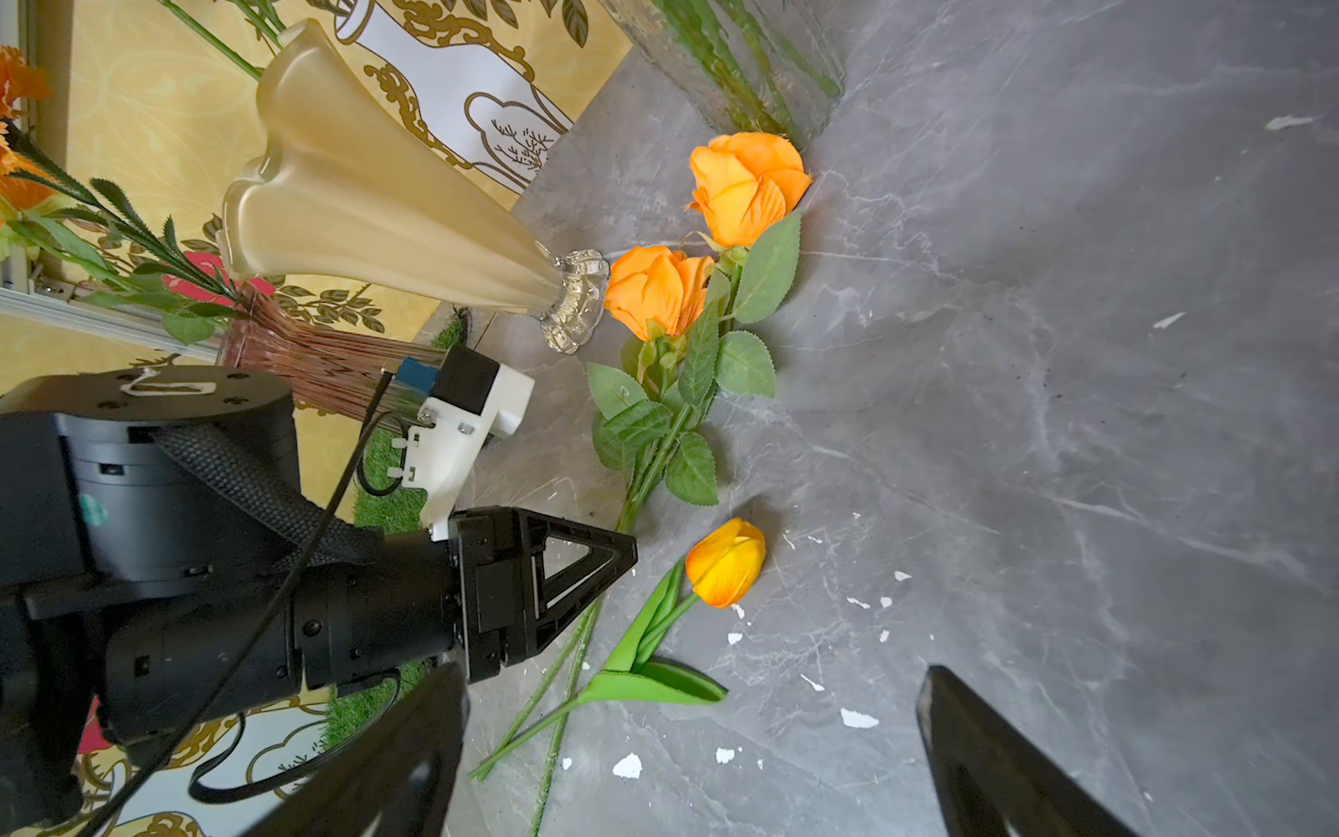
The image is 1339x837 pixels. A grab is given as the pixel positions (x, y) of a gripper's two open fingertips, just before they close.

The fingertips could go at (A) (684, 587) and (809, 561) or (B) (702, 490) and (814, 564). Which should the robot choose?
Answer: A

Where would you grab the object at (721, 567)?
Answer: [[688, 522], [796, 605]]

